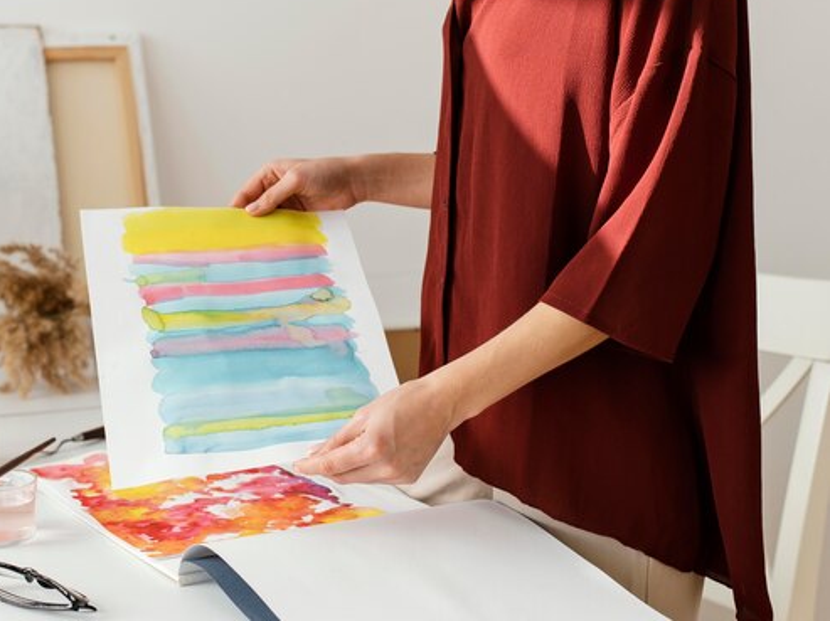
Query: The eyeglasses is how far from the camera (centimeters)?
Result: 167 cm
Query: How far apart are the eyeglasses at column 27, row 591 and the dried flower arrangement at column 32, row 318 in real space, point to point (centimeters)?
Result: 68 cm
